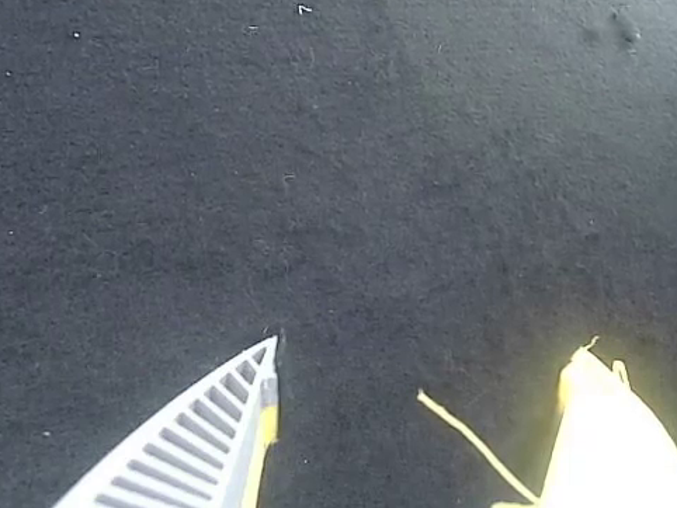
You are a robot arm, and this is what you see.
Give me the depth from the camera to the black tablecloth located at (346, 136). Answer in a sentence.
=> The range from the camera to the black tablecloth located at (346, 136) is 0.269 meters.
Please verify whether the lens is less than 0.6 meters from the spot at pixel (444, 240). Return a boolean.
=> True
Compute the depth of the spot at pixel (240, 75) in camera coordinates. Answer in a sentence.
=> The distance between the lens and the spot at pixel (240, 75) is 0.265 meters.
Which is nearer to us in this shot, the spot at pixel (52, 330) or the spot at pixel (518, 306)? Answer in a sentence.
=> In the depth comparison of the spot at pixel (52, 330) and the spot at pixel (518, 306), the closer one is the spot at pixel (52, 330).
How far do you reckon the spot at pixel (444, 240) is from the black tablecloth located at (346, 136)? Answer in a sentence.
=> The distance of the spot at pixel (444, 240) from the black tablecloth located at (346, 136) is about 0.060 meters.
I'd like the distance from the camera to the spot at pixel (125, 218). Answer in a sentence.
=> The camera depth at the spot at pixel (125, 218) is 0.223 meters.
